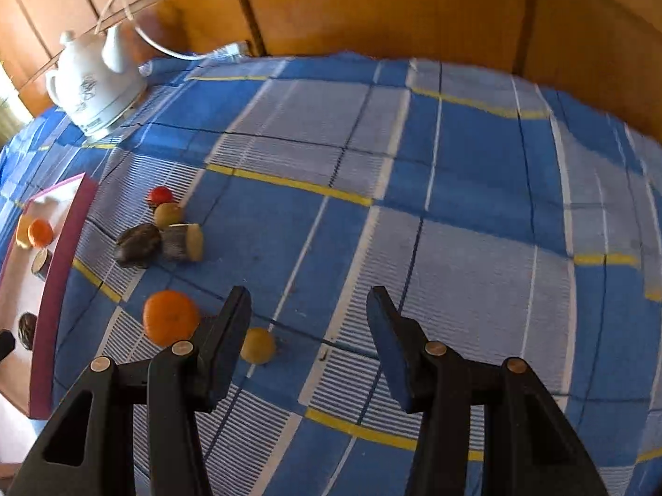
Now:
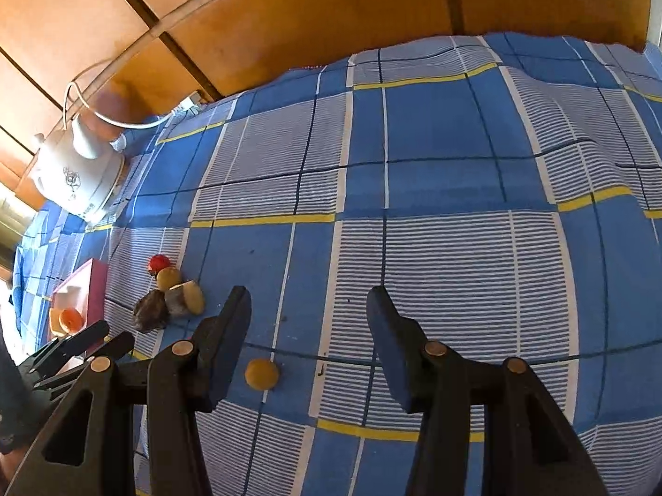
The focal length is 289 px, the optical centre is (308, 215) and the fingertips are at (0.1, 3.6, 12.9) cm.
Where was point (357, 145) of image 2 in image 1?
[407, 141]
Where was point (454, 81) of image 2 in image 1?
[507, 117]
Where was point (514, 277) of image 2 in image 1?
[527, 309]
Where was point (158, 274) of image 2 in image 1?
[158, 208]
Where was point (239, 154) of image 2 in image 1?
[278, 112]
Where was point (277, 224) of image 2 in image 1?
[307, 192]
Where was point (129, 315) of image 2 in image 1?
[111, 243]
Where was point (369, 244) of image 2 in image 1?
[402, 238]
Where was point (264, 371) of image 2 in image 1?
[258, 343]
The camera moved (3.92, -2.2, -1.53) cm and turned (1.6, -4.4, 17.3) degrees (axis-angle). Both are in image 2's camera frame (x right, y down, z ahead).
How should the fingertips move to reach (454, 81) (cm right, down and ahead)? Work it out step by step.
In image 1: (507, 117)
Lens distortion: too large to triangulate
Depth by eye: about 24.1 cm
Right of the camera: about 14.8 cm
Down from the camera: about -13.5 cm
From the fingertips = (right, down, depth) - fingertips = (14.8, -13.5, 24.1) - (0.1, 3.6, 12.9) = (14.7, -17.1, 11.2) cm
Between the fingers? no
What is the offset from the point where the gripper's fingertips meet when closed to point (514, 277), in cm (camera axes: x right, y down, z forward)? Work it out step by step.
In image 1: (527, 309)
Lens distortion: too large to triangulate
Depth by eye: about 15.0 cm
Right of the camera: about 13.5 cm
Down from the camera: about 4.0 cm
From the fingertips = (right, down, depth) - fingertips = (13.5, 4.0, 15.0) - (0.1, 3.6, 12.9) = (13.4, 0.4, 2.1) cm
Between the fingers? no
